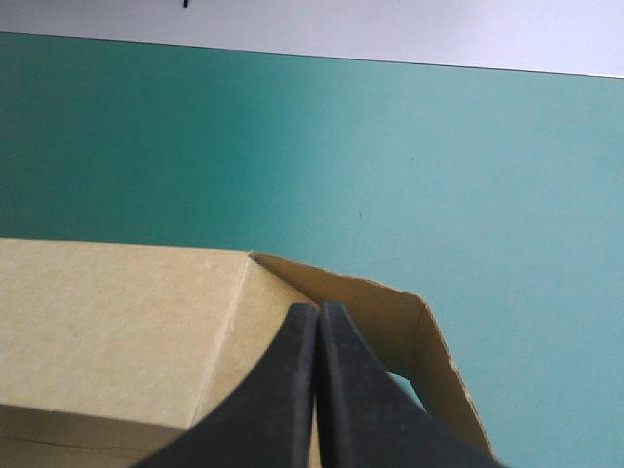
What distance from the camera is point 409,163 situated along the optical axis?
0.524m

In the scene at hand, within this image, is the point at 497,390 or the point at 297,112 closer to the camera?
the point at 497,390

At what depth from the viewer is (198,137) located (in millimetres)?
575

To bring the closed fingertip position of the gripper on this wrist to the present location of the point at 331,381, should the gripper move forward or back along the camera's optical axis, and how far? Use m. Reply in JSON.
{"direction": "back", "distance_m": 0.038}

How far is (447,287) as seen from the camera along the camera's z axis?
456 millimetres

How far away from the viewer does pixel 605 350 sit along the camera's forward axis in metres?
0.417

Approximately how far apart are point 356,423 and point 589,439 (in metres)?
0.412

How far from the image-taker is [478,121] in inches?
21.23

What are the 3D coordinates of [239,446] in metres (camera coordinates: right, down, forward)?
(-0.009, 0.031, 0.063)

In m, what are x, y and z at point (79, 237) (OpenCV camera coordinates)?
(-0.250, 0.028, 0.523)

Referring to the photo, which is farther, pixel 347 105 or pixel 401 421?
pixel 347 105

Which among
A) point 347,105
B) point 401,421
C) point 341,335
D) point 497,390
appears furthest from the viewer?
point 347,105

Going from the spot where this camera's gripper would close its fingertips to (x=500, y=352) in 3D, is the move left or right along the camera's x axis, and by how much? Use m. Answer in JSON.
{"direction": "right", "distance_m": 0.164}

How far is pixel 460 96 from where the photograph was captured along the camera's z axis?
0.558 m

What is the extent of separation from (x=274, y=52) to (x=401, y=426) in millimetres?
612

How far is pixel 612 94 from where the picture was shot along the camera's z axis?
543mm

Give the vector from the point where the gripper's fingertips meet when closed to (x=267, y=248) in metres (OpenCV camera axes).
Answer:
(-0.046, 0.006, 0.375)

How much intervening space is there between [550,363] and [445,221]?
0.156 metres

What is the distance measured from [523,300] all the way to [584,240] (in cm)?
8.9

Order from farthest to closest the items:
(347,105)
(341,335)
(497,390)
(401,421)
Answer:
1. (347,105)
2. (497,390)
3. (341,335)
4. (401,421)

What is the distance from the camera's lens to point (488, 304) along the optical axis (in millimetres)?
444

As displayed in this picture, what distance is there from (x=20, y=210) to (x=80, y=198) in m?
0.068

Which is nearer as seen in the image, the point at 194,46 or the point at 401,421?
the point at 401,421

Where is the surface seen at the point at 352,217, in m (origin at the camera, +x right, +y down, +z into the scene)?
(0.043, 0.007, 0.502)

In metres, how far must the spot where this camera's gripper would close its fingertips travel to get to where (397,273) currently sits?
0.356

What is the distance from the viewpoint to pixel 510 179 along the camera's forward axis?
502 millimetres

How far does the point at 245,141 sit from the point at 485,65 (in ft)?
0.986
